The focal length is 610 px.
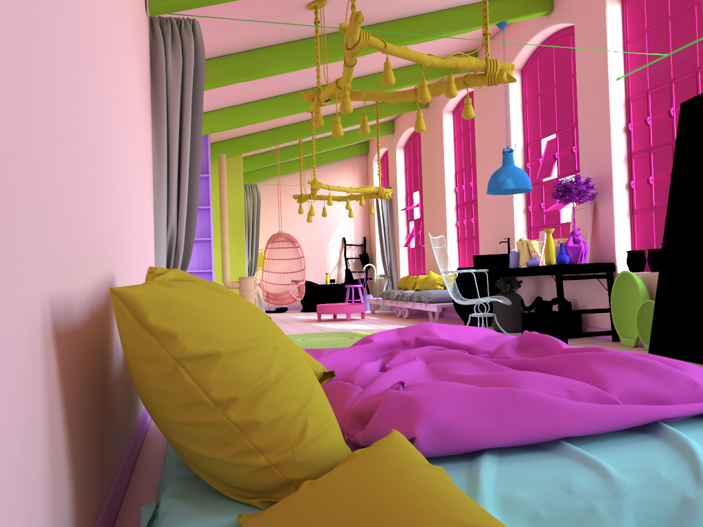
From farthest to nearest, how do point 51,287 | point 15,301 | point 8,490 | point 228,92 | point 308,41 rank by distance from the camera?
point 228,92
point 308,41
point 51,287
point 15,301
point 8,490

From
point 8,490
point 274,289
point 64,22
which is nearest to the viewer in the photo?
point 8,490

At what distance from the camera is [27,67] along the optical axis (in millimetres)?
1140

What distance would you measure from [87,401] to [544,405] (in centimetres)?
130

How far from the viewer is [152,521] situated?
160 centimetres

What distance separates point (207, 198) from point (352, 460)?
825cm

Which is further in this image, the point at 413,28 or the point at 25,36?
the point at 413,28

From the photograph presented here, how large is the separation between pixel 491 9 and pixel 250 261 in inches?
286

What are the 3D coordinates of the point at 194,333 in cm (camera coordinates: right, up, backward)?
(-35, -14, -136)

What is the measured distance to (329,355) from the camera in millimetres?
2625

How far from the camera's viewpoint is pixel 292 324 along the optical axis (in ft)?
33.1

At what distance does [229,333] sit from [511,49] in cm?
785

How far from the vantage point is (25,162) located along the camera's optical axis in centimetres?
111

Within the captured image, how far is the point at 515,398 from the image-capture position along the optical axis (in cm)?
181

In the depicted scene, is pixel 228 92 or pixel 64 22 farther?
pixel 228 92

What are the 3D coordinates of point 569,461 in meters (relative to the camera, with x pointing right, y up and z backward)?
(0.61, -0.54, -1.71)

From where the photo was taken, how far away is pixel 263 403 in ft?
4.70

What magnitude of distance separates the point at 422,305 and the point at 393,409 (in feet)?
25.8

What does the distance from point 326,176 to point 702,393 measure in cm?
1330

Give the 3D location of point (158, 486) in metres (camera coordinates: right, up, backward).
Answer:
(-0.58, -0.65, -1.83)

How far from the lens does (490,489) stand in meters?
1.54

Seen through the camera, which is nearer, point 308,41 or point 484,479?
point 484,479

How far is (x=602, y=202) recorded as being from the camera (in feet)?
21.2
